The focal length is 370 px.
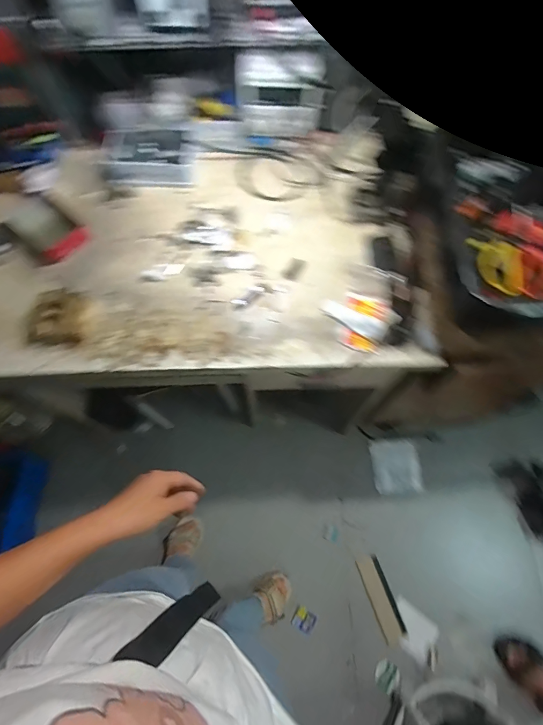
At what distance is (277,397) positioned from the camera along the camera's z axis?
134.3 cm

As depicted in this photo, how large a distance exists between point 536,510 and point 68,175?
153.9 centimetres

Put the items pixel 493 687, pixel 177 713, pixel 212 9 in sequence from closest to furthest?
pixel 177 713, pixel 212 9, pixel 493 687

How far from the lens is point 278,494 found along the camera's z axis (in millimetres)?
1271

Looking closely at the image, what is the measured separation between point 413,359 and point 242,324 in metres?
0.286

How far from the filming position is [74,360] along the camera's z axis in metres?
0.600

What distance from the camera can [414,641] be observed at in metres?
1.062

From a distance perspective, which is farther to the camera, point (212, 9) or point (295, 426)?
point (295, 426)

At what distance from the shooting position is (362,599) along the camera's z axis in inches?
43.79

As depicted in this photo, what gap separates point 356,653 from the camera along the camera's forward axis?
1.061m

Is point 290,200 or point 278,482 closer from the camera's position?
point 290,200

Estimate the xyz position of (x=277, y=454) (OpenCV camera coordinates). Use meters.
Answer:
(0.022, 0.329, 1.319)

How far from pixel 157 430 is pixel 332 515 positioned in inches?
26.17

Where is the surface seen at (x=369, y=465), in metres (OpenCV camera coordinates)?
(0.332, 0.351, 1.245)

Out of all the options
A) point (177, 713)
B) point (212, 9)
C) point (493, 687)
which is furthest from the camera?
point (493, 687)

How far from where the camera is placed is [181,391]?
125.5cm

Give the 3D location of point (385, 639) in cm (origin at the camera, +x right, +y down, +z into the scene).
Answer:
(33.3, 80.9, 107.0)

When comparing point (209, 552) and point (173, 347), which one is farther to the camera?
point (209, 552)

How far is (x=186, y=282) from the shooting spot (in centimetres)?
65.2

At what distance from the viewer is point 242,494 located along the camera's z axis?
4.182 feet

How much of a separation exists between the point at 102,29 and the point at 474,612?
63.38 inches

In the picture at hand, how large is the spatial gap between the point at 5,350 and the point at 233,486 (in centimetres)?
87.7

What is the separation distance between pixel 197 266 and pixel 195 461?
832 millimetres
